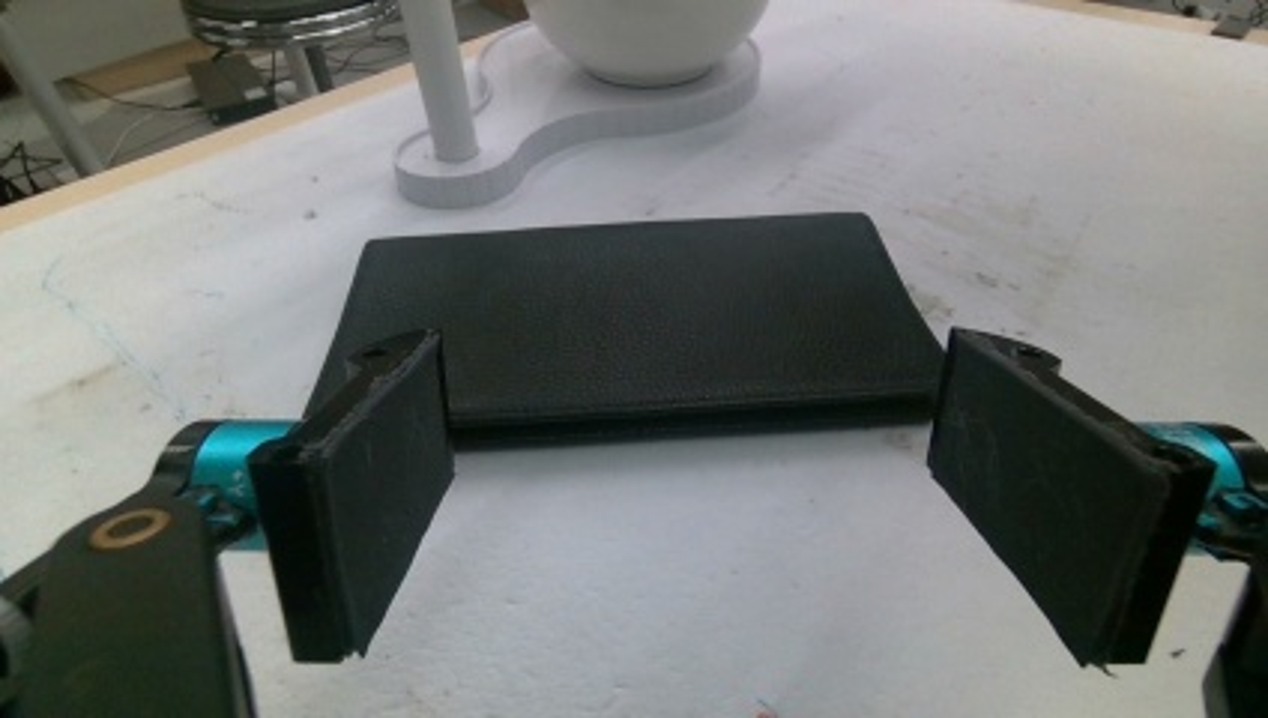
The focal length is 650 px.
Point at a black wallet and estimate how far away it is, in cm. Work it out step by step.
Pixel: (707, 324)
Edge pixels: (333, 346), (918, 315)
Span in pixels = √((918 − 333)² + (346 − 315)²) = 586 px
Actual span ≈ 18.7 cm
Distance from the camera = focal length × actual span ÷ span in pixels = 650 × 18.7 ÷ 586 = 20.7 cm
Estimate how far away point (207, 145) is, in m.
0.355
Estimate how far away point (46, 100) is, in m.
1.314
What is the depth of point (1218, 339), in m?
0.226
